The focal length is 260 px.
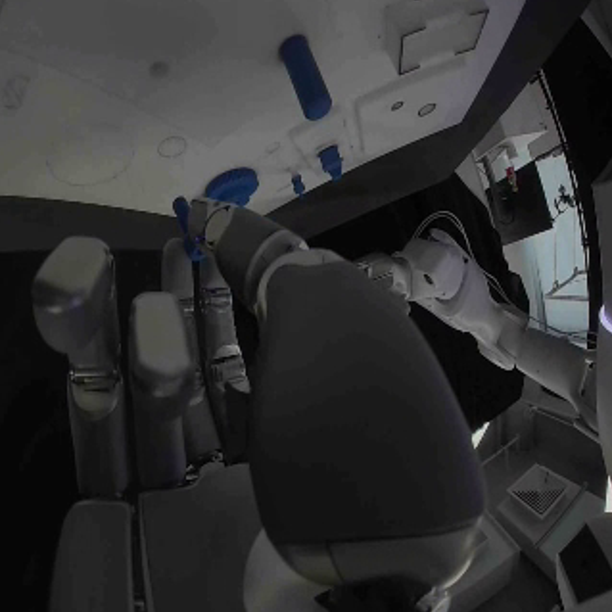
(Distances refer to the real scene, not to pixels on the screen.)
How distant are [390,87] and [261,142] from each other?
12.1 cm

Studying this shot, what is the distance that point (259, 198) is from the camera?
0.336 metres

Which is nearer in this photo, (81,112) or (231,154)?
(81,112)

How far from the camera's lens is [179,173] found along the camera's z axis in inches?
7.75

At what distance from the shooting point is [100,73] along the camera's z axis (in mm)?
77

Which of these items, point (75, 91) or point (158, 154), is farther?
point (158, 154)

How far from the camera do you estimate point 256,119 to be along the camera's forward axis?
0.177 meters

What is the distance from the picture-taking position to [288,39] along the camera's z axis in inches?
4.58

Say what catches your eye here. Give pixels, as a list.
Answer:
- small blue peg (183, 215)

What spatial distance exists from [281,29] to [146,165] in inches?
5.13

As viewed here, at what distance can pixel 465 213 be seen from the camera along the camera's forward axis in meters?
1.286

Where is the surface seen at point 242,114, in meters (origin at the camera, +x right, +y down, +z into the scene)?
(-0.043, -0.111, 0.164)

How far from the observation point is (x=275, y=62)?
13.0 cm

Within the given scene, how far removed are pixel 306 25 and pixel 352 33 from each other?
0.036 m

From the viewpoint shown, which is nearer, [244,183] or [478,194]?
[244,183]

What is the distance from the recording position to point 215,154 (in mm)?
195

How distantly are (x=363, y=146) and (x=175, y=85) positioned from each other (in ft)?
0.804

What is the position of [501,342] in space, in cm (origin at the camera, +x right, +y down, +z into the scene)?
(45.2, 6.5, 50.8)
